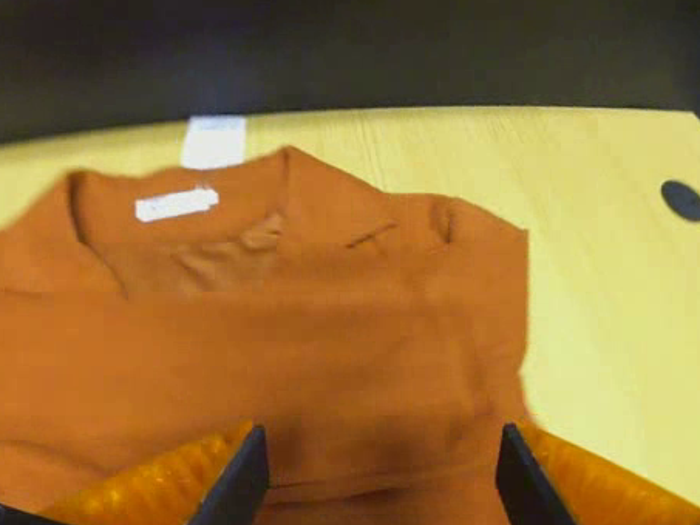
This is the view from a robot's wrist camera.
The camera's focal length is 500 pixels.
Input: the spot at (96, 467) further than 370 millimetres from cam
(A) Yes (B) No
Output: (B) No
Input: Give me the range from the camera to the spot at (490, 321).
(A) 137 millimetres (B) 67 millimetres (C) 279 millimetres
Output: (C) 279 millimetres
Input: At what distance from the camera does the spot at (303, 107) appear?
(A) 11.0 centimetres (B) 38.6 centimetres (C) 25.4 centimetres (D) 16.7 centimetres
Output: (B) 38.6 centimetres
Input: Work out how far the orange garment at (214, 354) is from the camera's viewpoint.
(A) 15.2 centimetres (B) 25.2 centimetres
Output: (B) 25.2 centimetres
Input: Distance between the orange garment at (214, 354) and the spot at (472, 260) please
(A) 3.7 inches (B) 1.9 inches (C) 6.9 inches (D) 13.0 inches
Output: (C) 6.9 inches
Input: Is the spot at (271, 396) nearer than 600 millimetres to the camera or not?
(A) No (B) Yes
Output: (B) Yes
